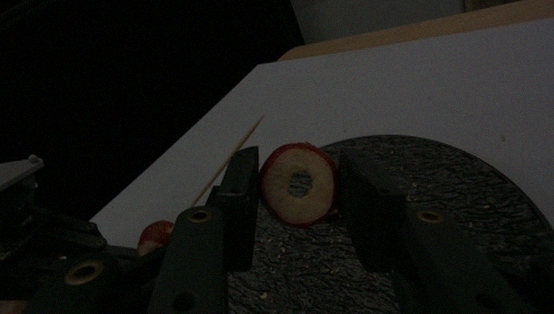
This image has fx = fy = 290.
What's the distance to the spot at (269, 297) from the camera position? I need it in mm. Its depth is about 188 millimetres.
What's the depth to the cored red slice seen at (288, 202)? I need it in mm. 103 millimetres from the camera.
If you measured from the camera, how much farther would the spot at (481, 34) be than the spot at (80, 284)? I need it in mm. About 244 millimetres.
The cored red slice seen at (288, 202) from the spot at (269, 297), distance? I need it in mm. Around 115 millimetres.
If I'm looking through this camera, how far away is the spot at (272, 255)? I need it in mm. Close to 212 millimetres.
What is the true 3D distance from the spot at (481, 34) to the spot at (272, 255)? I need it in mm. Looks like 310 millimetres.
